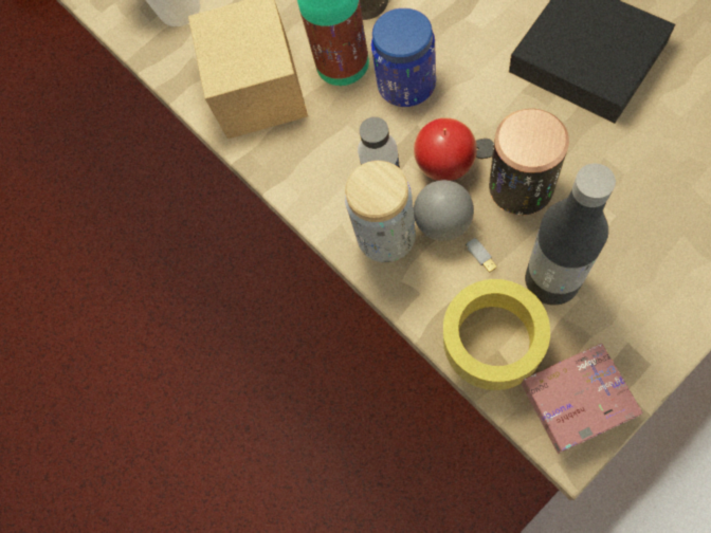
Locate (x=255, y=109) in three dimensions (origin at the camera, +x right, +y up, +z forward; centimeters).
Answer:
(-11.9, 18.7, 81.5)

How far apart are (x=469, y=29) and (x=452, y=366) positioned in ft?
1.445

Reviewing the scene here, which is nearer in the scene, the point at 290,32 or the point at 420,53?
the point at 420,53

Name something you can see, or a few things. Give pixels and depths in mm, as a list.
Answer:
- box (580,398): 668 mm
- bottle (570,238): 586 mm
- can (527,161): 674 mm
- jar (381,210): 661 mm

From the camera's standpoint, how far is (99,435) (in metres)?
1.683

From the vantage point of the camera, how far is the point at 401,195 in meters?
0.664

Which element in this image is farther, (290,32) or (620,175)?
(290,32)

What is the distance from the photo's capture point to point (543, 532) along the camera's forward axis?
1168 millimetres

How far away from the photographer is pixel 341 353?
1679 mm

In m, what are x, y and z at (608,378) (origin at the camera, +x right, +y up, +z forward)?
(0.251, -0.111, 0.671)

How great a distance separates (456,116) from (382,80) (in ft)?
0.331

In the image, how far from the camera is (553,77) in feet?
2.609

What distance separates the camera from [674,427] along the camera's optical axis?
893 mm

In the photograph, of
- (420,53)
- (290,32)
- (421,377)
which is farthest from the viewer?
(421,377)

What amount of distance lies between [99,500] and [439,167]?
1.299m

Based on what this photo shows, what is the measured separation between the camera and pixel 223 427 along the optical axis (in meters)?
1.651

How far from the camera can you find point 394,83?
793mm

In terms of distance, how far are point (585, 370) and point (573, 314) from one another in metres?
0.072
